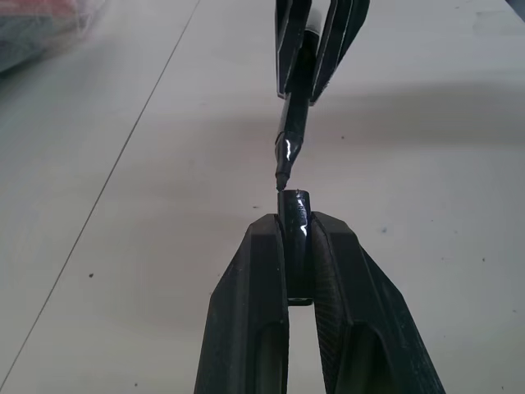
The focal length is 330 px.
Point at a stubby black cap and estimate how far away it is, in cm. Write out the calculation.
Position in the image: (294, 215)
Edge pixels: (294, 189), (296, 305)
Span in pixels = √((296 − 294)² + (305 − 189)²) = 116 px
Real span ≈ 3.3 cm
Depth = focal length × real span / span in pixels = 330 × 3.3 / 116 = 9.4 cm
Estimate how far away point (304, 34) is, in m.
0.117
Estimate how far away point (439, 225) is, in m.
0.196
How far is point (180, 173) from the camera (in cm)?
24.6
